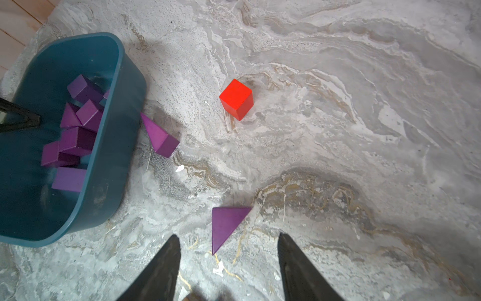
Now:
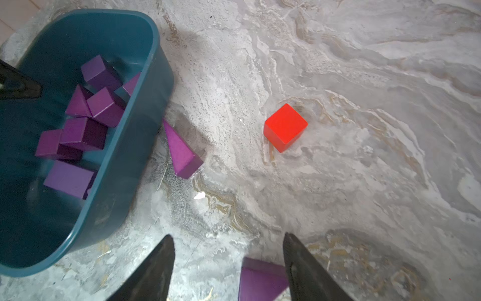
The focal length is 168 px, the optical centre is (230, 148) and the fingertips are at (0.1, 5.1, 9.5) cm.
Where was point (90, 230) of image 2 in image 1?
[91, 210]
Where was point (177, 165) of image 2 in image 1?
[155, 145]
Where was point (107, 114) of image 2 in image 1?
[94, 121]
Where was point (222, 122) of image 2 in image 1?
[190, 107]
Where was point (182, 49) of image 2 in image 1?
[151, 54]
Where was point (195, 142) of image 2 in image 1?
[171, 128]
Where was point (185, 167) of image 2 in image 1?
[161, 147]
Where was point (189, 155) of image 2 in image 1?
[163, 137]
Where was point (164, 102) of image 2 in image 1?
[139, 101]
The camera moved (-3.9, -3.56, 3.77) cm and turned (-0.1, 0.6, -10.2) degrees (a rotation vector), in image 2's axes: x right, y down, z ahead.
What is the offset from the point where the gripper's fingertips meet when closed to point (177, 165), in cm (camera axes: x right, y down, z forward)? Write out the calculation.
Match in image 1: (155, 145)
Lens distortion: small
Without the rotation = (155, 145) rotated by (0.1, -0.6, 10.2) degrees = (155, 131)
Disparity in y = 131 - 165 = -34 px
Pixels from centre = 131 - 148 = -17 px
Depth = (focal length * move down - pixels from centre * move ahead) / disparity = (168 * (-3.56) - (-17) * 3.77) / (-34) = (-598.08 - (-64.09)) / (-34) = -533.99 / (-34) = 15.7 cm
Right of the camera = (x - centre x) * depth / focal length = (177 - 230) * 15.7 / 168 = -5.0 cm
Down from the camera = (y - centre y) * depth / focal length = (165 - 148) * 15.7 / 168 = 1.6 cm
From the fingertips = (right, down, depth) - fingertips = (-5.0, 1.6, 15.7) - (0.1, 5.1, 9.5) = (-5.1, -3.5, 6.2) cm
Between the fingers? no
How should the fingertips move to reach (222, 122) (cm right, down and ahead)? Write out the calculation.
Match in image 1: (190, 107)
Lens distortion: small
Without the rotation = (190, 107) rotated by (0.1, -0.6, 10.2) degrees = (196, 100)
Disparity in x = 196 - 222 = -26 px
Pixels from centre = 196 - 230 = -34 px
Depth = (focal length * move right - pixels from centre * move ahead) / disparity = (168 * (-3.9) - (-34) * 3.77) / (-26) = (-655.2 - (-128.18)) / (-26) = -527.02 / (-26) = 20.3 cm
Right of the camera: about -1.0 cm
Down from the camera: about -2.9 cm
From the fingertips = (right, down, depth) - fingertips = (-1.0, -2.9, 20.3) - (0.1, 5.1, 9.5) = (-1.1, -8.0, 10.8) cm
Between the fingers? no
